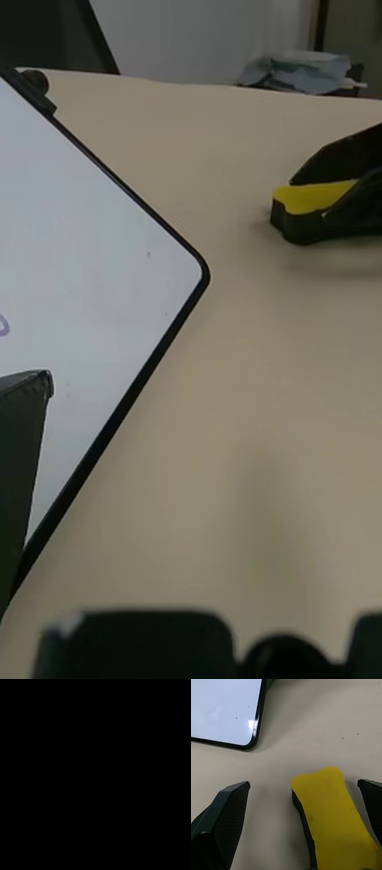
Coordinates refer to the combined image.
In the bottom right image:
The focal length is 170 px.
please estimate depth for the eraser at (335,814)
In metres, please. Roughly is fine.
Roughly 0.09 metres.
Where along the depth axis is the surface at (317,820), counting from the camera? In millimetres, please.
Roughly 91 millimetres.
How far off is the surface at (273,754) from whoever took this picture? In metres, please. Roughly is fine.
Close to 0.15 metres.
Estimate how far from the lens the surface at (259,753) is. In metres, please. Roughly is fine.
The depth is 0.15 metres.
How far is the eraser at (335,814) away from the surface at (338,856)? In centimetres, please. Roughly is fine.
The distance is about 2 centimetres.
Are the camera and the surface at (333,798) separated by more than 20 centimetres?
No
